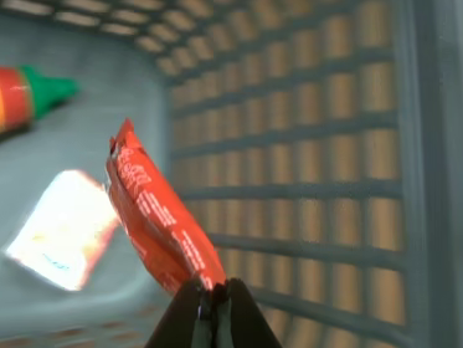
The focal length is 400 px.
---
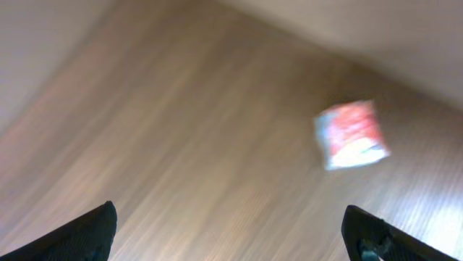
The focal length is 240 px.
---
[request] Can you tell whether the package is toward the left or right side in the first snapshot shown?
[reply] left
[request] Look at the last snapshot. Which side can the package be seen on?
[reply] right
